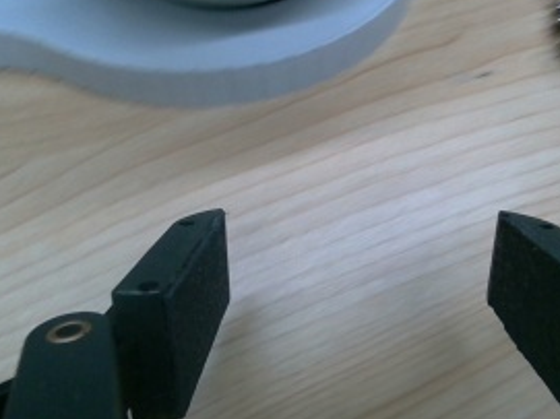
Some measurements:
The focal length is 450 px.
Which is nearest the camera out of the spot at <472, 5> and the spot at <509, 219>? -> The spot at <509, 219>
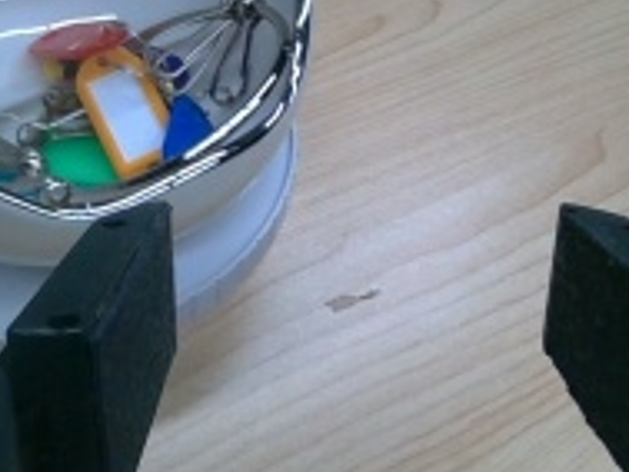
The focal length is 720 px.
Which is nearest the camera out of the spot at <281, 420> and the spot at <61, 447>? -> The spot at <61, 447>
